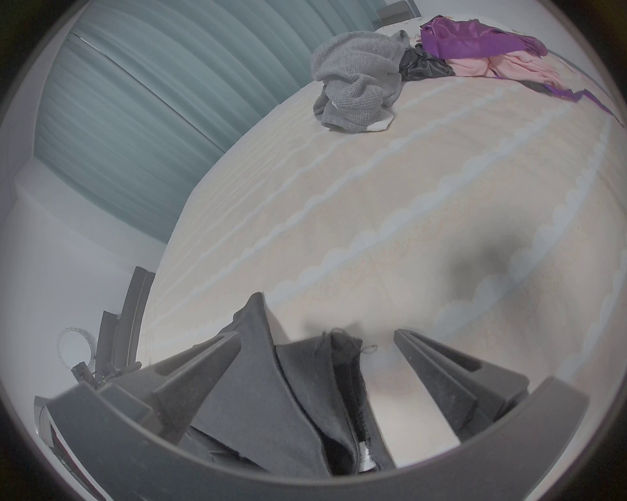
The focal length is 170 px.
Input: What's the depth to the spot at (389, 173) in cm? Answer in JSON.
Output: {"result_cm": 14.2}
Input: Distance of the spot at (211, 156) from the lens in cm? Answer in JSON.
Output: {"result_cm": 122.8}
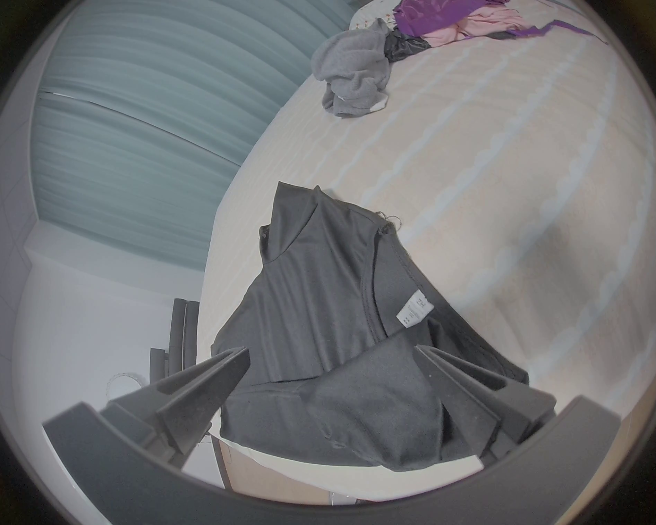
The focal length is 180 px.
Input: What's the depth to the spot at (331, 258) in cm? Answer in JSON.
Output: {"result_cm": 21.6}
Input: Distance of the spot at (340, 298) from the lens in cm? Answer in JSON.
Output: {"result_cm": 19.1}
